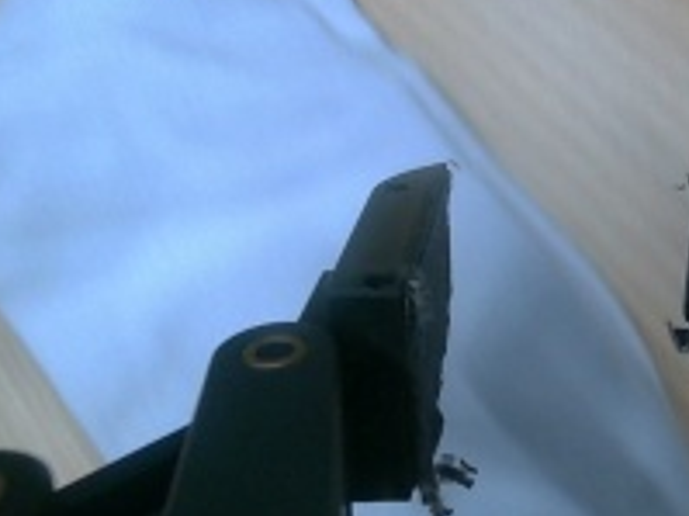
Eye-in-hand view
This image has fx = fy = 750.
Prompt: Quick sanity check: the spot at (206, 199) more than 30 cm out from the camera?
A) Yes B) No
Response: B)

Prompt: the depth at the spot at (524, 313)?
A) 26.2 cm B) 14.2 cm
Response: B)

Prompt: In terms of distance to the camera, which is greater: the spot at (109, 289) or the spot at (628, 351)?
A) the spot at (109, 289) B) the spot at (628, 351)
Response: A)

Prompt: Tell me if the spot at (60, 316) is nearer to the camera than 30 cm.
A) Yes B) No
Response: A)

Prompt: How far is the spot at (60, 316) to the spot at (524, 313)?
A) 5.2 cm B) 3.0 cm C) 15.7 cm D) 9.1 cm
Response: D)

Prompt: What's the length of the vector from the spot at (115, 372) to the spot at (628, 351)?
A) 15.9 cm B) 9.7 cm
Response: B)

Prompt: Report the depth value at the spot at (528, 389).
A) 13.8 cm B) 52.2 cm C) 26.8 cm
Response: A)

Prompt: what is distance of the spot at (115, 372) to the camera
A) 30.6 cm B) 118.2 cm C) 15.6 cm D) 60.2 cm
Response: C)

